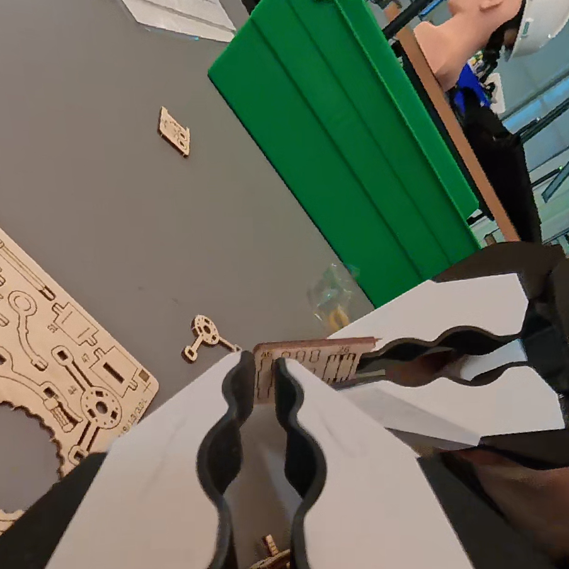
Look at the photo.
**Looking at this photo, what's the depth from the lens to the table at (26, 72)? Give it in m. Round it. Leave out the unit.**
0.25

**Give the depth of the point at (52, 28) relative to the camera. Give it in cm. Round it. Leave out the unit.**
29

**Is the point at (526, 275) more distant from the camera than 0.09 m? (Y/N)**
Y

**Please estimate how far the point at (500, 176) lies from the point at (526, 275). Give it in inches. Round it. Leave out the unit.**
60

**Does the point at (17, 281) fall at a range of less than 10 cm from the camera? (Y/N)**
N

